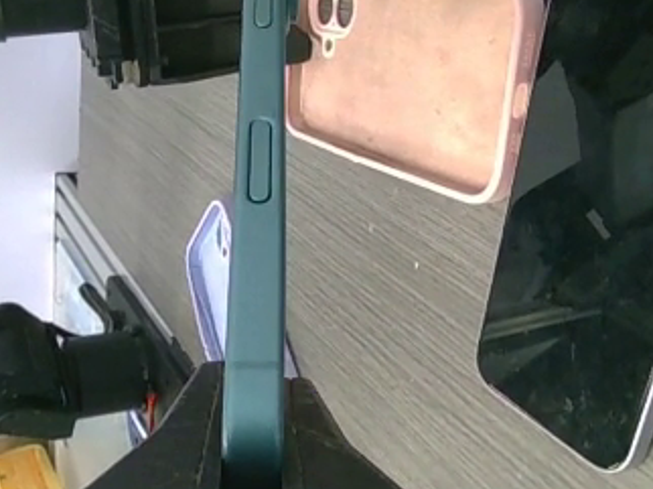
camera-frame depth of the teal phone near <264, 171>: 12 centimeters.
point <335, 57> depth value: 37 centimeters.
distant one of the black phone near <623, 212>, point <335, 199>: Point <335, 199>.
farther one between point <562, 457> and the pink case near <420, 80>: The pink case near <420, 80>.
